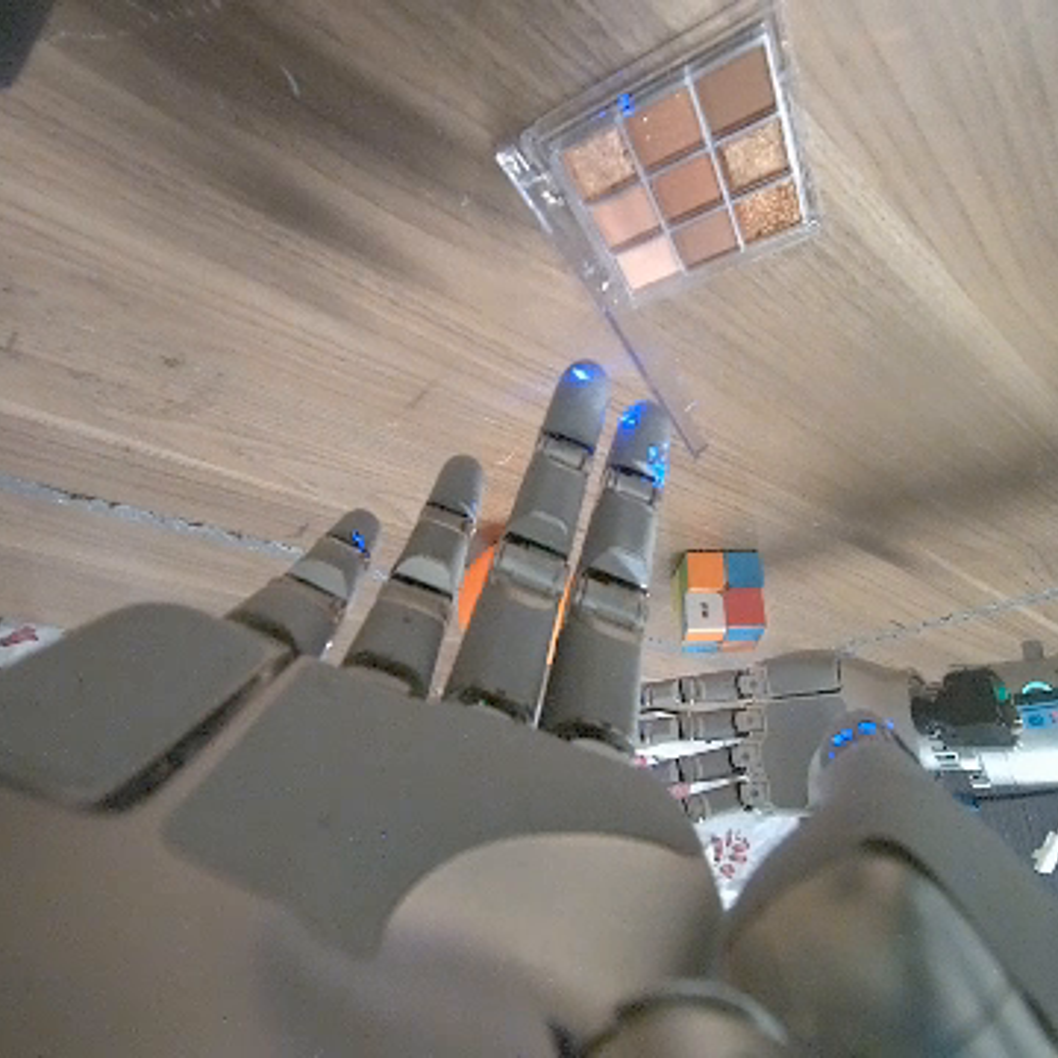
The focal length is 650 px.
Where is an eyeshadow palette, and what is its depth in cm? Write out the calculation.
Pixel: (656, 174)
Edges: (625, 71), (732, 261)
Span in pixels = √((732 - 625)² + (261 - 71)²) = 218 px
Physical span ≈ 6.6 cm
Depth = focal length × physical span / span in pixels = 650 × 6.6 / 218 = 19.7 cm
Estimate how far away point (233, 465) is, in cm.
33.6
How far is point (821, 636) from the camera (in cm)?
60.2
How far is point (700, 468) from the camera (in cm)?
34.3
